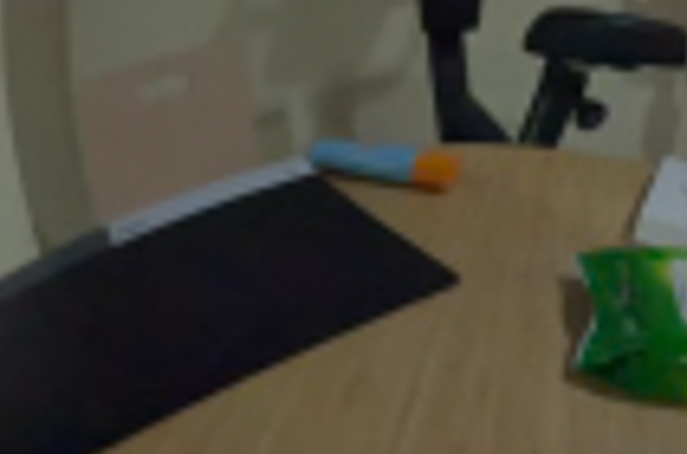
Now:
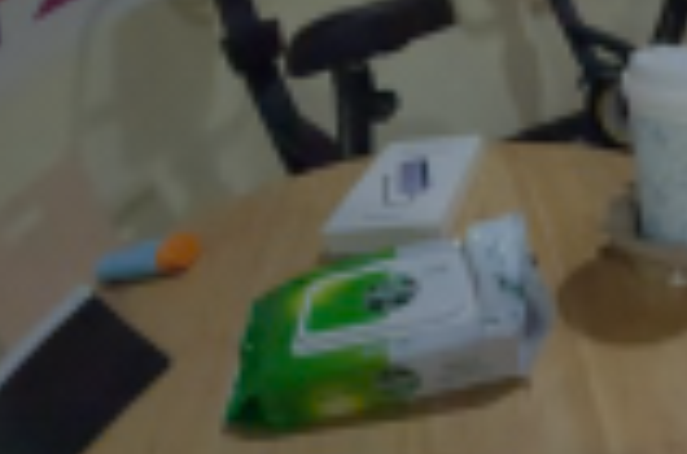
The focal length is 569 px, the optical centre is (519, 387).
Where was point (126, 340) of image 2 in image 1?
[383, 237]
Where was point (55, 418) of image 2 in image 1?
[269, 286]
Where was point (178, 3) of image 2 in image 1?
out of view
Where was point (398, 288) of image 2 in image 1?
out of view
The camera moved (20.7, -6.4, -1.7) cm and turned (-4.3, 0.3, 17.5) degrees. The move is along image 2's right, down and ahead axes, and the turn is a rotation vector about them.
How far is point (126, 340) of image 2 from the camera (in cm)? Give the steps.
Match in image 1: (383, 237)
Lens distortion: too large to triangulate
Depth ≈ 40.8 cm
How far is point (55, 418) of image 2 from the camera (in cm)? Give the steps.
Match in image 1: (269, 286)
Lens distortion: too large to triangulate
Depth ≈ 35.0 cm
